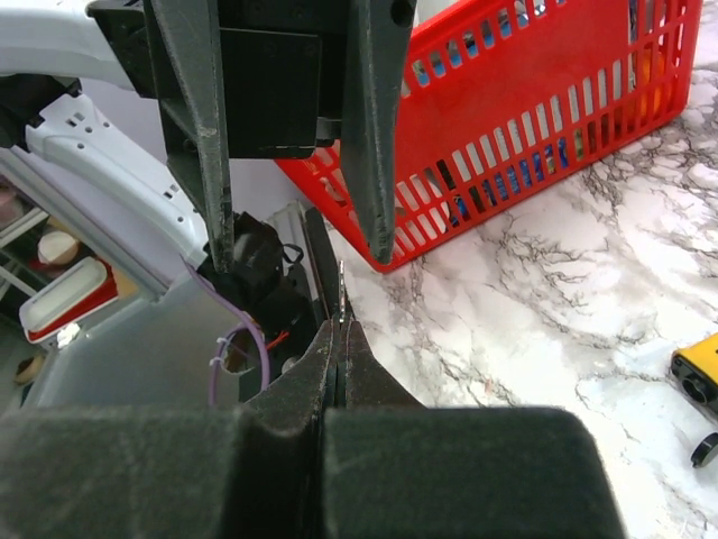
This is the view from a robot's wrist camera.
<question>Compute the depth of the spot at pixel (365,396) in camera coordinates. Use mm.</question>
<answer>About 83 millimeters.</answer>
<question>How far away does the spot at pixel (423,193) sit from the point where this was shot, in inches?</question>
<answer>About 18 inches.</answer>
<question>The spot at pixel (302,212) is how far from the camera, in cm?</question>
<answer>About 77 centimeters.</answer>
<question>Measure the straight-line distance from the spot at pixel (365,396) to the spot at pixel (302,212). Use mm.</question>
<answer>About 706 millimeters.</answer>
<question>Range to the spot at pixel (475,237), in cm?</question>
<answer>About 50 centimeters.</answer>
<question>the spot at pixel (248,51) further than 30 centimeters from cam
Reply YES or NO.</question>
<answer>NO.</answer>
